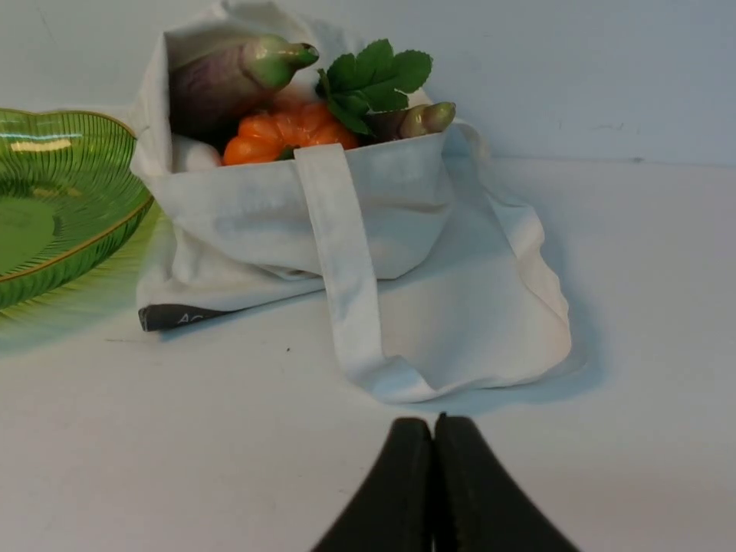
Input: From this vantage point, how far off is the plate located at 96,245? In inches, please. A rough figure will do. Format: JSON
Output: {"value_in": 15}
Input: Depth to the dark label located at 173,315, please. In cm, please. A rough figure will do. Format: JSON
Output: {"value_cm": 36}
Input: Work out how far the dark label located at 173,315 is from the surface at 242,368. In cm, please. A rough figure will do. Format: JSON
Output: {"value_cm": 5}
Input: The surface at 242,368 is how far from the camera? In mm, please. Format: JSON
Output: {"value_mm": 347}
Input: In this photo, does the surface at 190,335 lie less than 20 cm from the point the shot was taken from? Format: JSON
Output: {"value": false}
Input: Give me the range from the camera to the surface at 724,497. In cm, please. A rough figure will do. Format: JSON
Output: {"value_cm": 29}
